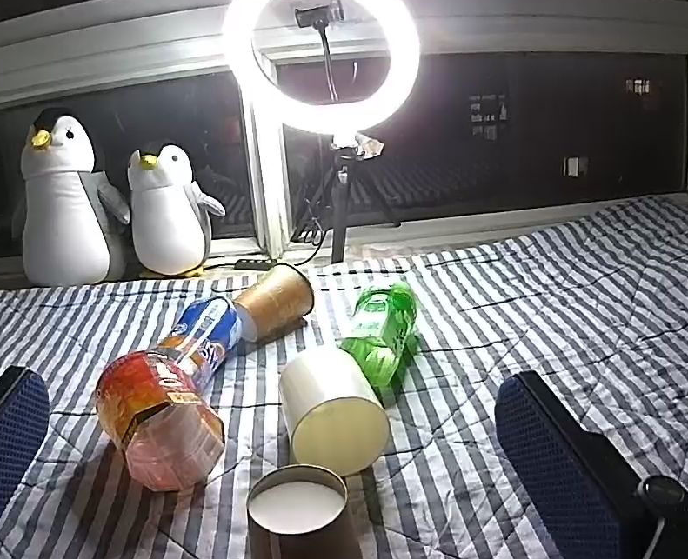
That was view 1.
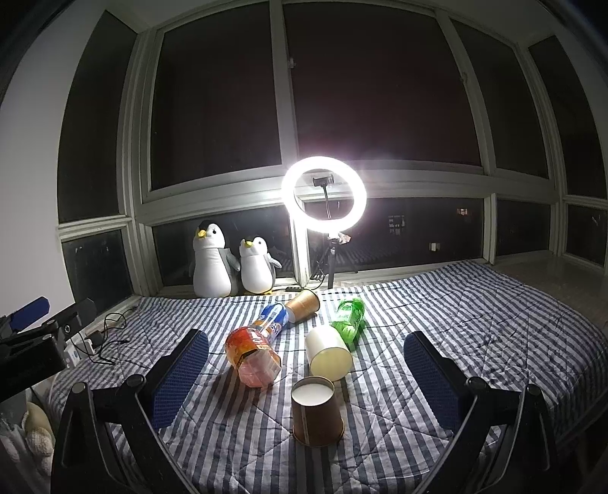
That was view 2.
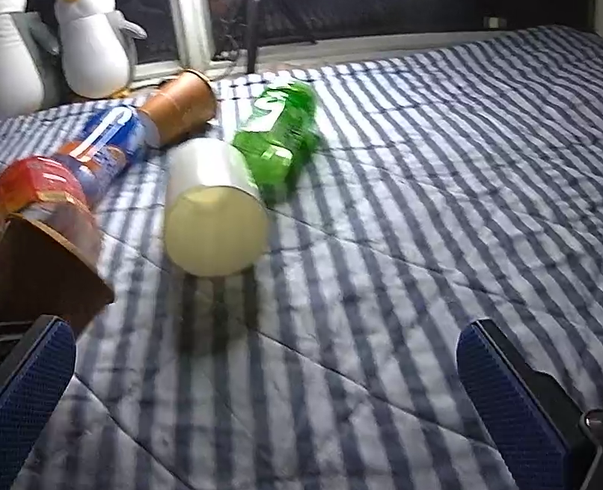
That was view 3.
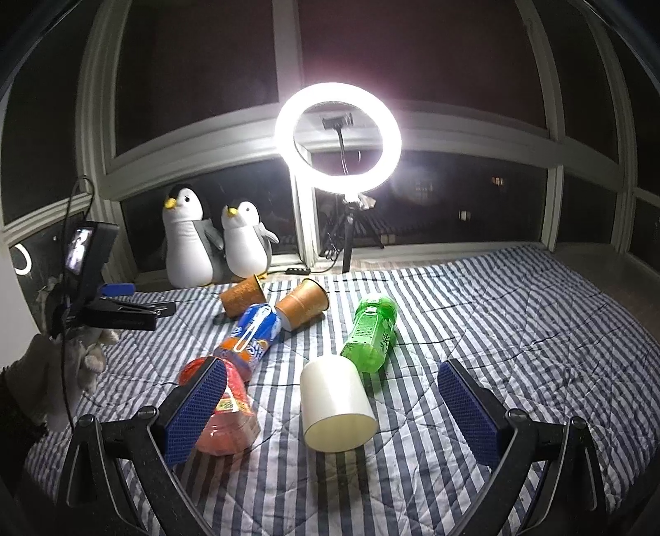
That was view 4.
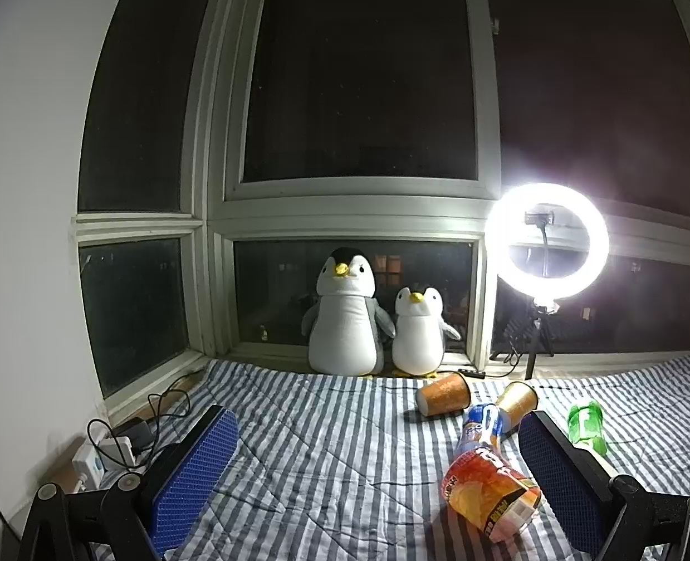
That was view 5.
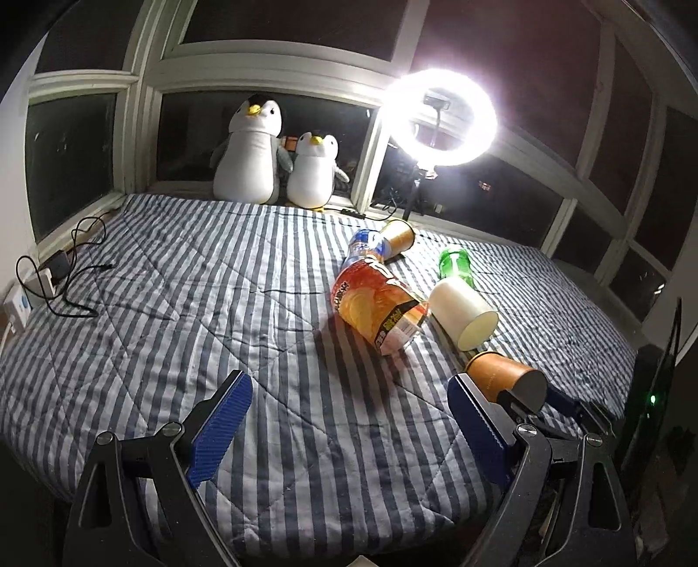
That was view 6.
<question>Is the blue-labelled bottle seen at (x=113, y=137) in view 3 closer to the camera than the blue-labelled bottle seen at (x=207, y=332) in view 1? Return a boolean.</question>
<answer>True</answer>
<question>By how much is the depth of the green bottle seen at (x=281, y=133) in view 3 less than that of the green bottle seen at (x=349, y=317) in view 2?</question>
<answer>8.0 centimeters.</answer>
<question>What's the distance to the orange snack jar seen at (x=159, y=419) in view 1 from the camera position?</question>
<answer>About 34.9 centimeters.</answer>
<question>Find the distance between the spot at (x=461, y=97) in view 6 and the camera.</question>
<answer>About 52.5 centimeters.</answer>
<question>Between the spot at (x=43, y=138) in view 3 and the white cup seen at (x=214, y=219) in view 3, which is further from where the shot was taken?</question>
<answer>The spot at (x=43, y=138) in view 3.</answer>
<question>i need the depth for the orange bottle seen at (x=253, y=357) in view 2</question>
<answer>About 34.9 centimeters.</answer>
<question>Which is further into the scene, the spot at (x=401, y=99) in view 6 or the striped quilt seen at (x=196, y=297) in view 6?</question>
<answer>The spot at (x=401, y=99) in view 6.</answer>
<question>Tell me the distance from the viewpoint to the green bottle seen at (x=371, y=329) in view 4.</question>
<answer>About 33.4 centimeters.</answer>
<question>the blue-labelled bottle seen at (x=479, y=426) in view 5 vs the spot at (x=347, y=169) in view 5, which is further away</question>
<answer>The spot at (x=347, y=169) in view 5.</answer>
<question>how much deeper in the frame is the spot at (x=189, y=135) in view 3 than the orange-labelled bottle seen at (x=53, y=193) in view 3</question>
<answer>About 22.7 centimeters.</answer>
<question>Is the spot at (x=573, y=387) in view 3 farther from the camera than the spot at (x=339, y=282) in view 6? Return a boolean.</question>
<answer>False</answer>
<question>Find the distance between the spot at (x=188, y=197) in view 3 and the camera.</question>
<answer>About 28.7 centimeters.</answer>
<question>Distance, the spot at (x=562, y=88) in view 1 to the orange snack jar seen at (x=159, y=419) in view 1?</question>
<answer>About 87.3 centimeters.</answer>
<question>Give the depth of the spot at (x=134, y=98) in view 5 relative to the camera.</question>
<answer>About 59.3 centimeters.</answer>
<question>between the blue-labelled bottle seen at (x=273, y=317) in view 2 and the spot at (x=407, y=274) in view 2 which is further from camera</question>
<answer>The spot at (x=407, y=274) in view 2.</answer>
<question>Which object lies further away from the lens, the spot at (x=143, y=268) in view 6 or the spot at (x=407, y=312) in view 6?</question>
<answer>The spot at (x=143, y=268) in view 6.</answer>
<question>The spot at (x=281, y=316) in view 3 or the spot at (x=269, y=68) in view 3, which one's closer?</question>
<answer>The spot at (x=281, y=316) in view 3.</answer>
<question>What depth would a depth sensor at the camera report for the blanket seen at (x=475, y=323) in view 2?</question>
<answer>About 44.5 centimeters.</answer>
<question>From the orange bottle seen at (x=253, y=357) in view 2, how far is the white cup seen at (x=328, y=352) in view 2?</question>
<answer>About 12.1 centimeters.</answer>
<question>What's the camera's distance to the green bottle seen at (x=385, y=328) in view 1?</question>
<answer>About 50.0 centimeters.</answer>
